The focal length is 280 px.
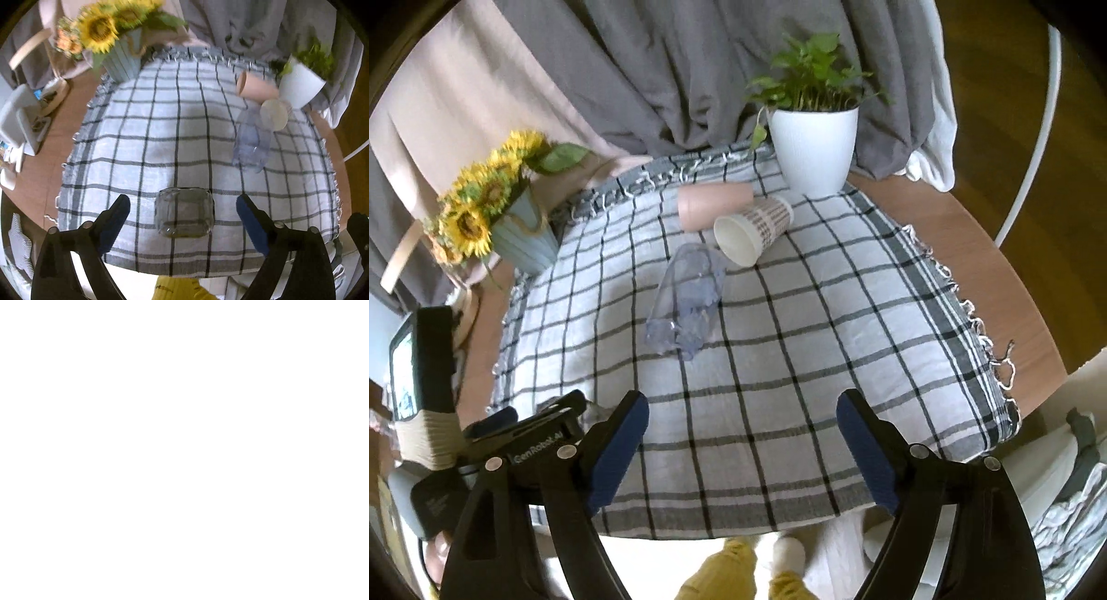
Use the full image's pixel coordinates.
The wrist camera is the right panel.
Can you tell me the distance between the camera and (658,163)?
0.505 m

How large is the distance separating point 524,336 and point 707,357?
33.6 centimetres

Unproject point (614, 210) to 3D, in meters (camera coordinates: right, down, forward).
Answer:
(-0.257, -0.214, 0.506)

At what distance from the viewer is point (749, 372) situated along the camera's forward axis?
0.945 feet

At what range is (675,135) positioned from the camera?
462mm

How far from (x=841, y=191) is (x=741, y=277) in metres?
0.236

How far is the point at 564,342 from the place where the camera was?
0.353 m

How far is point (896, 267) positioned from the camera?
0.322m

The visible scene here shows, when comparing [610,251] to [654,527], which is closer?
[654,527]

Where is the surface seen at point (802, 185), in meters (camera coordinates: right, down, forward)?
(0.097, -0.209, 0.413)

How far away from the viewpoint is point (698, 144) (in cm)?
49.6

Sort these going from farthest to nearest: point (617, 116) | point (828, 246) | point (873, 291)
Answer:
point (617, 116) > point (828, 246) > point (873, 291)

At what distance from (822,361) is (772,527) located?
173mm

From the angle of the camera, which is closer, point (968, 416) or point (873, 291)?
point (968, 416)

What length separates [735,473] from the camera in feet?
0.772

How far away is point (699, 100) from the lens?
387 millimetres

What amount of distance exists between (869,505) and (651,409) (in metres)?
0.241
